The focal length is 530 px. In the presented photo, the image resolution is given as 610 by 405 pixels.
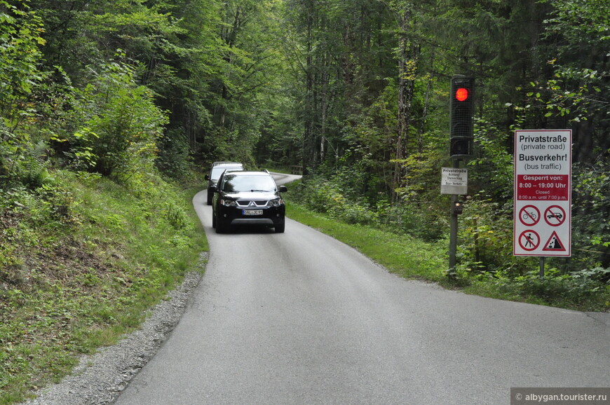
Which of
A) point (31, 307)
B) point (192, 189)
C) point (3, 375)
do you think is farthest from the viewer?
point (192, 189)

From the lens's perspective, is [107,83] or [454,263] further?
[107,83]

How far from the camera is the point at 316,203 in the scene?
87.0ft

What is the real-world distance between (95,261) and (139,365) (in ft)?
12.5

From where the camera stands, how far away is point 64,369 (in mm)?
5062

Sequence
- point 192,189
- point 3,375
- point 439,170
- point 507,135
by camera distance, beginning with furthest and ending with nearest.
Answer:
point 192,189
point 439,170
point 507,135
point 3,375

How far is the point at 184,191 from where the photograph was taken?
1212 inches

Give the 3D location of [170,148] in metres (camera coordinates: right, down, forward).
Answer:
(-9.15, -3.70, 36.12)

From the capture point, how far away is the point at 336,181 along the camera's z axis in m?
28.0

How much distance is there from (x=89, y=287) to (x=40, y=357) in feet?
8.28

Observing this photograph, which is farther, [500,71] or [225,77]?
[225,77]

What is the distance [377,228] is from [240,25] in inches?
1214

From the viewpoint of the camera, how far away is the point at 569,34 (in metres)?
10.1

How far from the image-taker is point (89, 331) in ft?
20.1

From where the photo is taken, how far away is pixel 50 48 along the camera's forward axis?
14992 millimetres

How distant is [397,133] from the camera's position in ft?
76.9

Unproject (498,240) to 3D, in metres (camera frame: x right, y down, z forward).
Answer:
(4.29, 0.85, 11.78)

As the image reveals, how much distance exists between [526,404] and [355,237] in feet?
38.5

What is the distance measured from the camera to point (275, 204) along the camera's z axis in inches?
629

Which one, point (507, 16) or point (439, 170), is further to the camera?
point (439, 170)

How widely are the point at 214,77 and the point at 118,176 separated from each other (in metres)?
24.6

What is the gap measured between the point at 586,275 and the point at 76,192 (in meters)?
9.66

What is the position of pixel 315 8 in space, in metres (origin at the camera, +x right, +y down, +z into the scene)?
(0.64, -11.38, 31.00)
